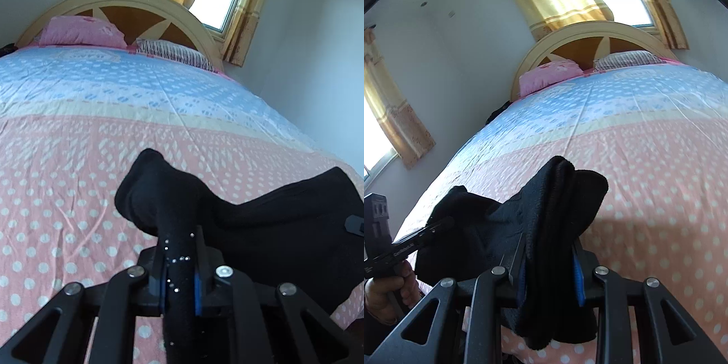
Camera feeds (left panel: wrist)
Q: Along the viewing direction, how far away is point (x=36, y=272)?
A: about 0.125m
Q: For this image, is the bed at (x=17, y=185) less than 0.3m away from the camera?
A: yes
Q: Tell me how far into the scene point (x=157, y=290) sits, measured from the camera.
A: about 0.075m
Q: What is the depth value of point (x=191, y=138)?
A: about 0.384m
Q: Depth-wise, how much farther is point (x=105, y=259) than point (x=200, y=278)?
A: about 0.082m
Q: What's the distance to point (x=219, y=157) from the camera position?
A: about 0.360m
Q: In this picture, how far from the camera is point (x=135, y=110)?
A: about 0.404m
